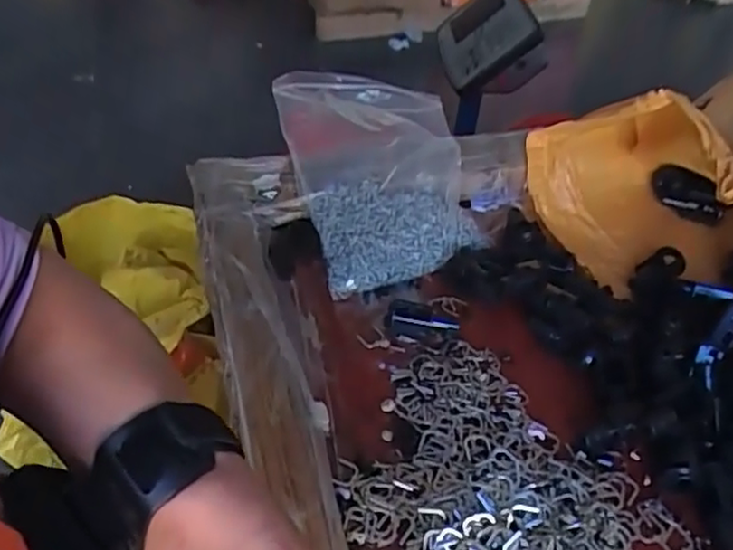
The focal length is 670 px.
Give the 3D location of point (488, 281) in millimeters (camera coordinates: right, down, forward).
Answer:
(98, 5, 539)

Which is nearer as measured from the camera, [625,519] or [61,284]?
[61,284]

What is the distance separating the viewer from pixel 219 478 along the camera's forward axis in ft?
0.815

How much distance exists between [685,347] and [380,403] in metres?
0.210

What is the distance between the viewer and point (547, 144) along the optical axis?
653 millimetres

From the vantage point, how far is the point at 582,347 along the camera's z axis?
0.489 m

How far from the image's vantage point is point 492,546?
1.215 ft

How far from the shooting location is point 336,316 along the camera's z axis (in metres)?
0.529

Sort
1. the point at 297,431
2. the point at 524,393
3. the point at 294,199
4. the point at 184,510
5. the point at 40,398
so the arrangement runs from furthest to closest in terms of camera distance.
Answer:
the point at 294,199 > the point at 524,393 > the point at 297,431 > the point at 40,398 > the point at 184,510

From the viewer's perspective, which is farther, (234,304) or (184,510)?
(234,304)

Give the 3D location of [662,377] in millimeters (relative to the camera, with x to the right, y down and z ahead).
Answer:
(196, 68, 441)

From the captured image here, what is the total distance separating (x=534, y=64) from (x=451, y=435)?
891mm

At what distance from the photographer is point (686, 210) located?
65.9 centimetres

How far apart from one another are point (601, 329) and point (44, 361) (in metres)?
0.377

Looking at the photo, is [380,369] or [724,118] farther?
[724,118]

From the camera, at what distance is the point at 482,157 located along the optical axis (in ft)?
2.172

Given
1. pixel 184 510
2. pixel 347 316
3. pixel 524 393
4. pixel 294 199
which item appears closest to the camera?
pixel 184 510

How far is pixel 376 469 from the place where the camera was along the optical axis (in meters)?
0.415

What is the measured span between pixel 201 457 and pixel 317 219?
0.350 m

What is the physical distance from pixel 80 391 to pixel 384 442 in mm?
218

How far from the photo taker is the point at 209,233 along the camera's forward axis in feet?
1.885

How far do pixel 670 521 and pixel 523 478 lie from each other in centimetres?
9.1

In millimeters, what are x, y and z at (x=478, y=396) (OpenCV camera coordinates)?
(78, 85, 465)
